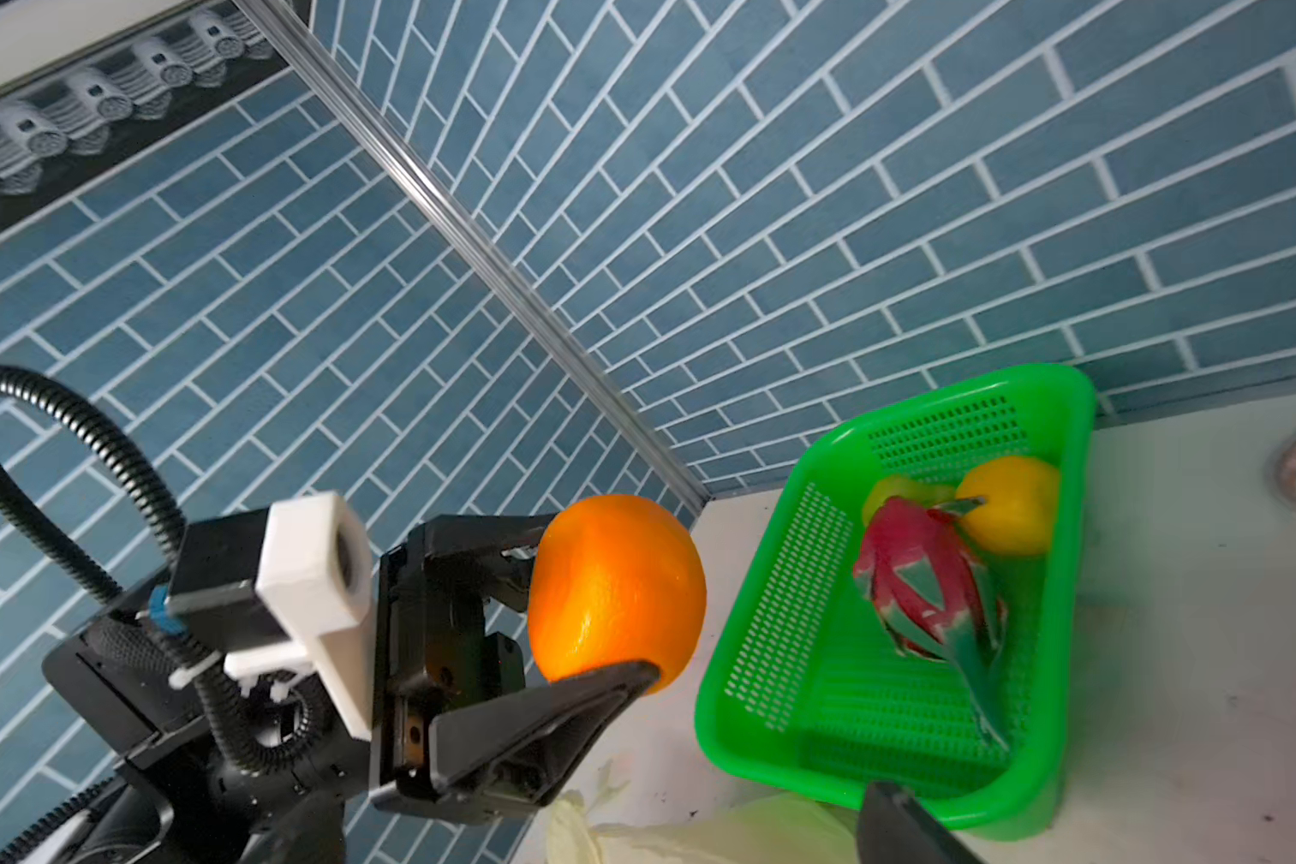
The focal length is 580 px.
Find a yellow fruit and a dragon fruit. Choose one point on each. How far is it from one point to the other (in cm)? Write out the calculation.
Yellow fruit: at (1008, 503), depth ~ 46.2 cm
Dragon fruit: at (922, 588), depth ~ 44.8 cm
Gap across the image ~ 9.8 cm
Depth gap = 46.2 - 44.8 = 1.4 cm
Total distance = sqrt(gap across the image**2 + depth gap**2) = sqrt(9.8**2 + 1.4**2) = 9.9 cm
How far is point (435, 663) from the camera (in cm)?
20.7
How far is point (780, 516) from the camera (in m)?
0.604
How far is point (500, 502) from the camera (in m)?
0.838
